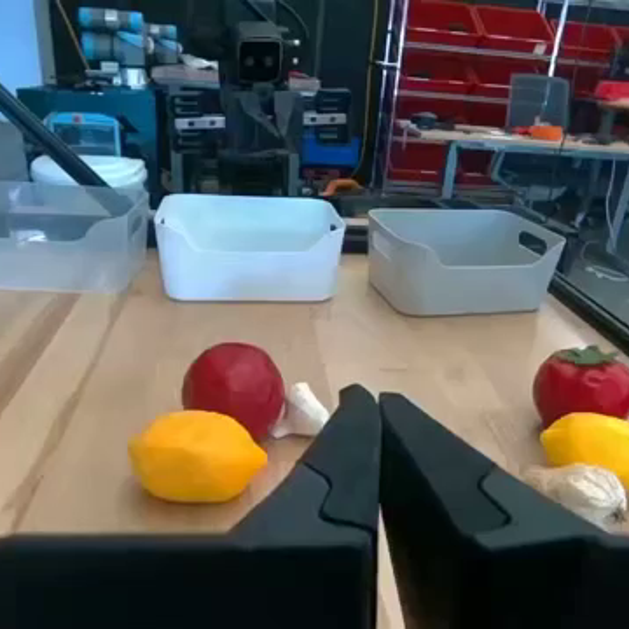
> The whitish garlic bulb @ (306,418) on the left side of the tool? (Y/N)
Y
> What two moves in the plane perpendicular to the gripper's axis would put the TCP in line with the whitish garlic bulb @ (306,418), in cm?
Left by 2 cm, down by 14 cm
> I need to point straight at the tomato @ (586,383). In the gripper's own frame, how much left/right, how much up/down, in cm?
Right by 17 cm, down by 13 cm
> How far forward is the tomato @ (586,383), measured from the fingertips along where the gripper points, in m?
0.26 m
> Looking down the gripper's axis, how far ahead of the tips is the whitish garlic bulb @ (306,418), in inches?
9 in
